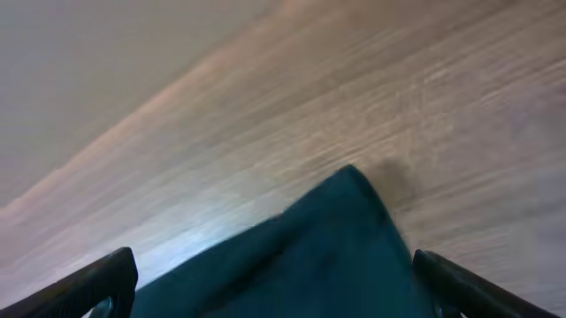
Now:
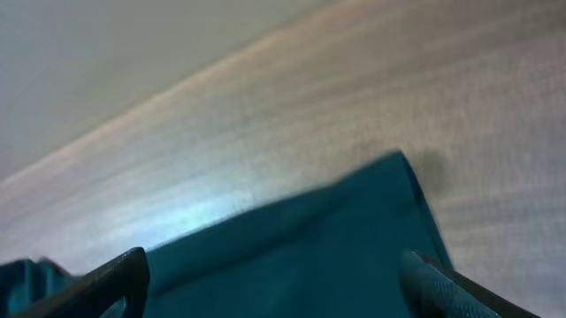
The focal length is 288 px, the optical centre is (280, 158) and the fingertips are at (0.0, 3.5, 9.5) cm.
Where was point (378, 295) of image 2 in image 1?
out of view
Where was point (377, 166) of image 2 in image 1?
[329, 186]
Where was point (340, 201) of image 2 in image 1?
[299, 229]
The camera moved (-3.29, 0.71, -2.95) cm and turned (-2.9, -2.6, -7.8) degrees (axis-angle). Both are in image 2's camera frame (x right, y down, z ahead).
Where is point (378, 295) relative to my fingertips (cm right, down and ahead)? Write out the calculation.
Match in image 1: out of view, so can't triangulate
Depth by eye ~ 19.6 cm
Right of the camera ~ 6.8 cm
Down from the camera ~ 9.4 cm
Offset = (right, down, depth) - fingertips = (6.8, 9.4, 19.6) - (0.0, 3.5, 9.5) = (6.8, 5.9, 10.1) cm
Between the fingers? no
